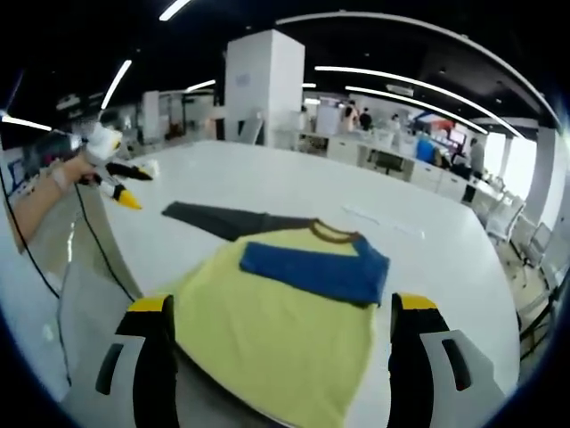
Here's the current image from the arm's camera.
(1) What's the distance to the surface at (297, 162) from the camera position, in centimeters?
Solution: Looks like 105.9 cm.
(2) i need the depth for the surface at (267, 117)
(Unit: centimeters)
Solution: 269.6 cm or so.
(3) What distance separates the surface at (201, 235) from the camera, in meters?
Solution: The camera is 0.444 m from the surface at (201, 235).
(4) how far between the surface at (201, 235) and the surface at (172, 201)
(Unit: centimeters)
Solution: Straight line: 25.9 cm.
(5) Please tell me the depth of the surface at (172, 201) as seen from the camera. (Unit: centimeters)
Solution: 59.1 cm, roughly.
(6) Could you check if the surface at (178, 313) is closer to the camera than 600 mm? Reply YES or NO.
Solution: YES
